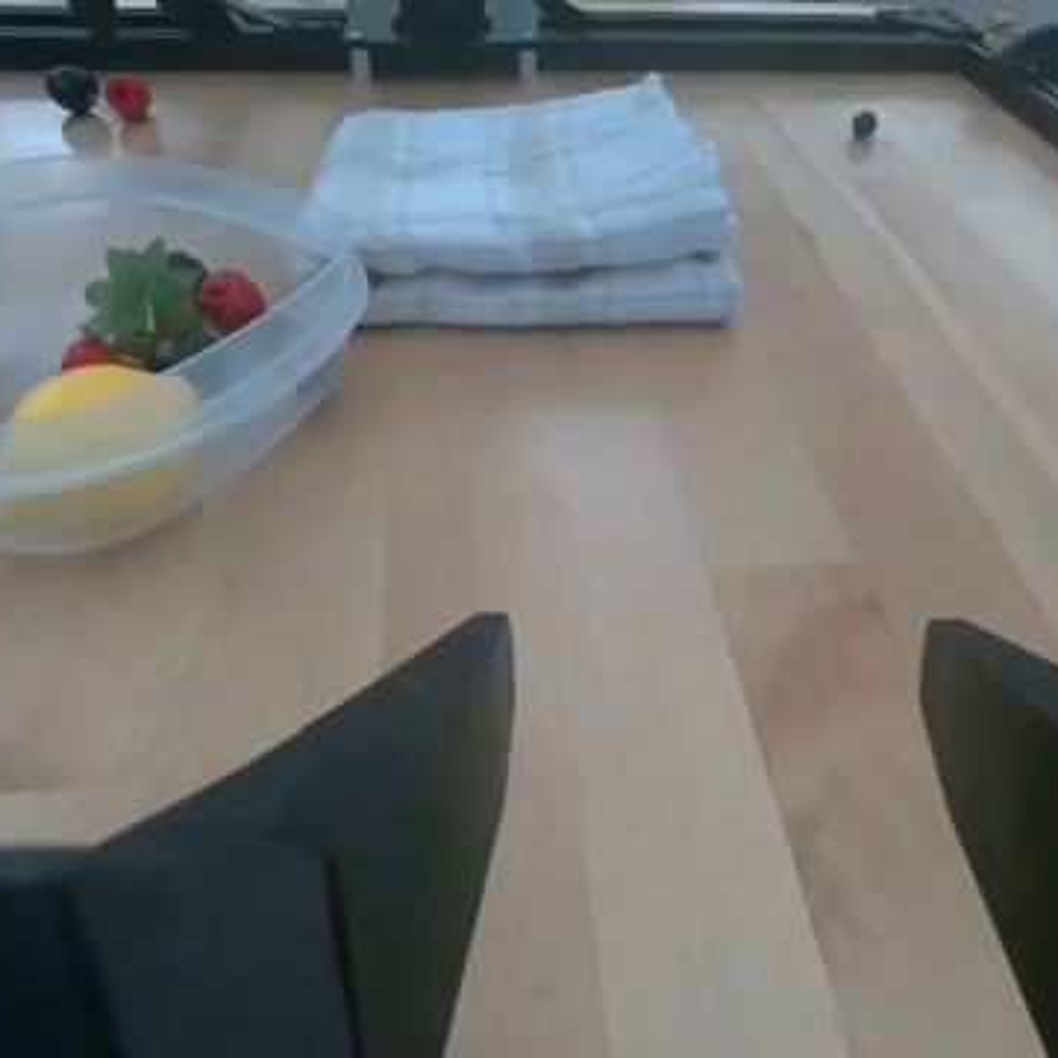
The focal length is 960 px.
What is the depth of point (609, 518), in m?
0.295
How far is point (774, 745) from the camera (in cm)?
23.5
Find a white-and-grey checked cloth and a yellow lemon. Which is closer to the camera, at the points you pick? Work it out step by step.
White-and-grey checked cloth: at (562, 186), depth ≈ 37.9 cm
Yellow lemon: at (54, 439), depth ≈ 23.8 cm
Depths: 23.8 < 37.9
Answer: yellow lemon
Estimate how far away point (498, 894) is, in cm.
20.3
